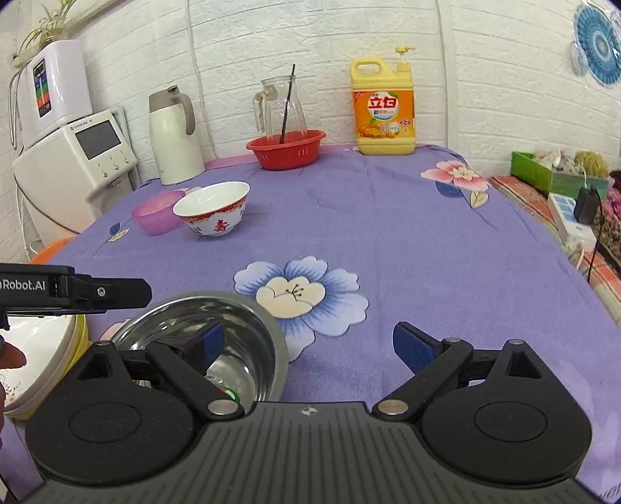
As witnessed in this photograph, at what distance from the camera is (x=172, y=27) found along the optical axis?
56.7 cm

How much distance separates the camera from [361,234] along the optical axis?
34.4cm

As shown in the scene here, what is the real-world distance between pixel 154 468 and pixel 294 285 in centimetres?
24.7

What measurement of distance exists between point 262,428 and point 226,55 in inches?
32.74

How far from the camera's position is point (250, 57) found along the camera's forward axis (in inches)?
24.62

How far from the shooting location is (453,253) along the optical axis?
287 millimetres

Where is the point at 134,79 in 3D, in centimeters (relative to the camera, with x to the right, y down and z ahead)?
(-54.2, -53.3, 65.1)

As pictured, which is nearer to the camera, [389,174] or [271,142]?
[389,174]

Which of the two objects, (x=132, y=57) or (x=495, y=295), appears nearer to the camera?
(x=495, y=295)

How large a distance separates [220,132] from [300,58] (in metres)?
0.305

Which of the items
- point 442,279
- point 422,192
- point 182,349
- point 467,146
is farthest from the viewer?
point 467,146

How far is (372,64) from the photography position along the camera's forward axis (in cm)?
55.7

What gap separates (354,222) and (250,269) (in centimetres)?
14.8

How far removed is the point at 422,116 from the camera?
2.204 ft

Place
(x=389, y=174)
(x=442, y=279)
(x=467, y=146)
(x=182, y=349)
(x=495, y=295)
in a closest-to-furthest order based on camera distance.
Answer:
(x=182, y=349) < (x=495, y=295) < (x=442, y=279) < (x=389, y=174) < (x=467, y=146)

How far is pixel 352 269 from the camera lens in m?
0.291

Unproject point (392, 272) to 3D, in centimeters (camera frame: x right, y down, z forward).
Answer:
(8.1, 1.9, 27.7)

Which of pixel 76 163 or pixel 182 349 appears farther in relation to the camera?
pixel 76 163

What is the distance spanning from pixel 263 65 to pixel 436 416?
800 mm

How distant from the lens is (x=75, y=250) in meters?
0.439

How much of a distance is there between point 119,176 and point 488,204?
909 mm

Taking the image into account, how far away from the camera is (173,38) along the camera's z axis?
58.7cm

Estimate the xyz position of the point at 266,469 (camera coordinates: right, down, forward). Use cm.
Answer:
(-0.7, 3.7, 3.9)
